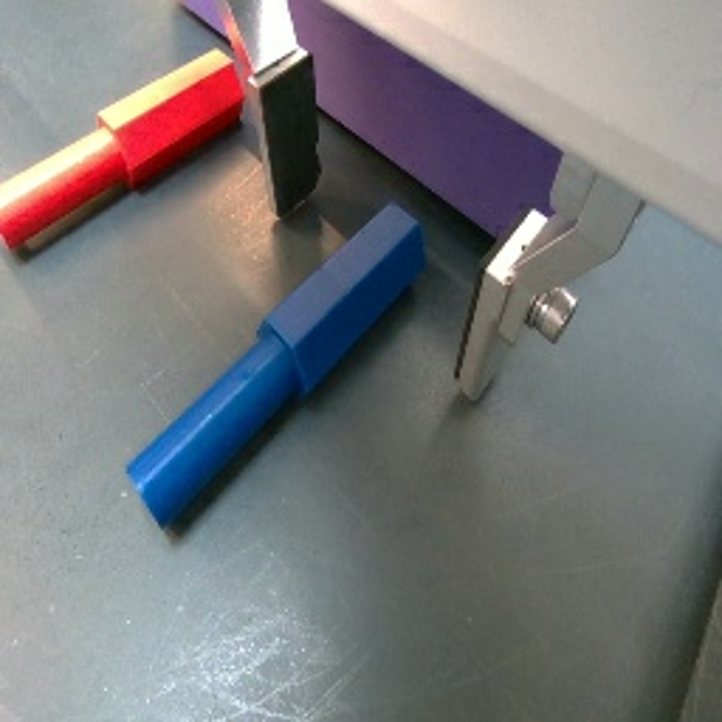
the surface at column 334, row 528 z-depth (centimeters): 12
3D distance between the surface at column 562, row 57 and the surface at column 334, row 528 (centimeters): 9
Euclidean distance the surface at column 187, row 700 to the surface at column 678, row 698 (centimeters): 11
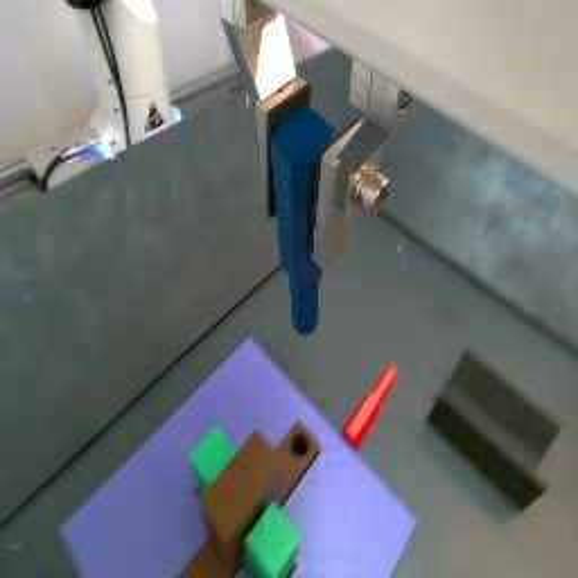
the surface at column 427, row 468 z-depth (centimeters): 41
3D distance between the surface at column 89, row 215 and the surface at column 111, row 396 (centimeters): 16
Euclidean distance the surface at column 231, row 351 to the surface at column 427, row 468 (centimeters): 27
